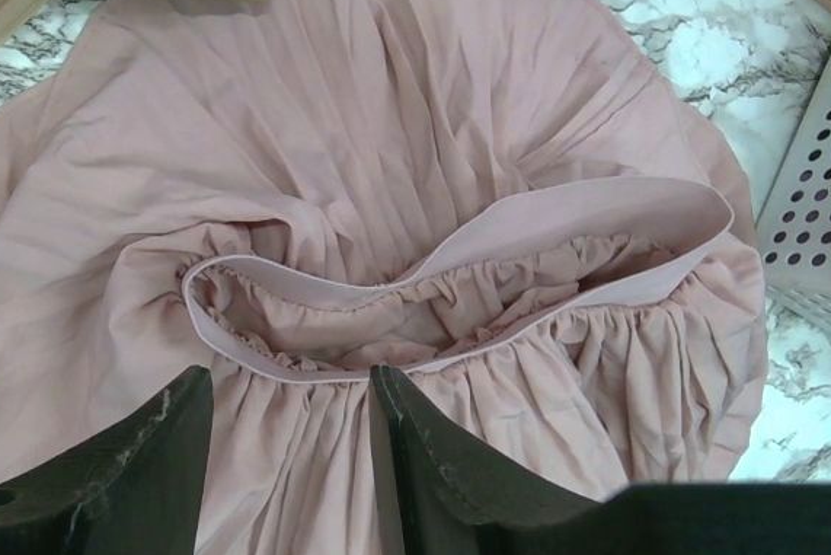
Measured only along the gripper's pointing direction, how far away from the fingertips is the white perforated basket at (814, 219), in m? 0.206
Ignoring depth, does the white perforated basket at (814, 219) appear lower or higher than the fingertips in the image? higher
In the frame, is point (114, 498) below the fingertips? yes
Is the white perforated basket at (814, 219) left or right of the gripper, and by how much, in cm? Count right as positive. +31.7
